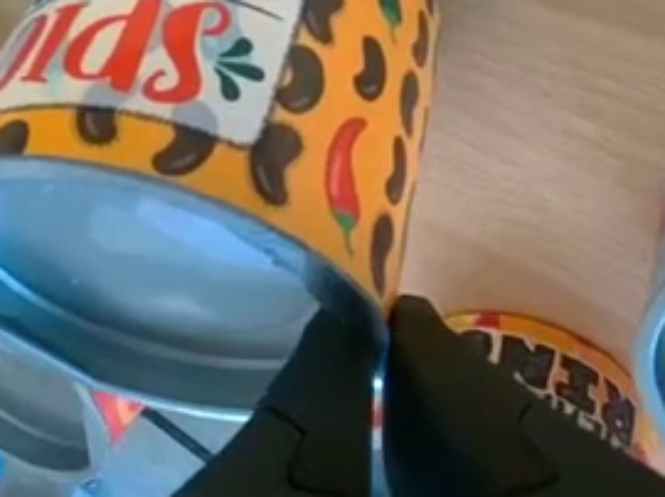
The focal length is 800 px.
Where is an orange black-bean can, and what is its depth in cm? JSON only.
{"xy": [217, 28], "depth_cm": 9.4}
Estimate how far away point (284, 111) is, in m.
0.092
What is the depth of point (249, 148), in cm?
8.8
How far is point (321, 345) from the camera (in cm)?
8.9
